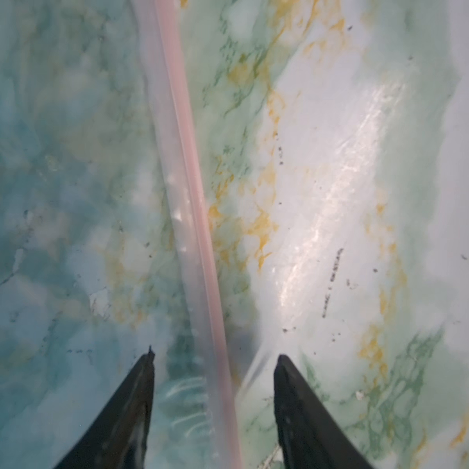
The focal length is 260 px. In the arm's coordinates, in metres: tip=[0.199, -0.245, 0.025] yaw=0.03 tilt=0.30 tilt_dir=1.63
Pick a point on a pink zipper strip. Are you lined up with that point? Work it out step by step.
Pink zipper strip: pixel (187, 194)
Spot straight below the gripper: (209, 339)
Error right in the picture ≈ -0.008 m
Error up in the picture ≈ 0.058 m
Picture right, in the arm's axes = (cos(yaw), sin(yaw)) = (cos(0.03), sin(0.03)) = (1.000, 0.030)
Picture up, in the arm's axes = (-sin(yaw), cos(yaw)) = (-0.030, 1.000)
Move = error right × picture right + error up × picture up = -0.008 × (1.000, 0.030) + 0.058 × (-0.030, 1.000) = (-0.010, 0.058) m
Target = tip + move = (0.199, -0.245) + (-0.010, 0.058) = (0.189, -0.187) m
Length of the move = √((-0.010)² + 0.058²) = 0.059 m
Lined up (within 0.02 m)? 0.059 ≥ 0.02, so no
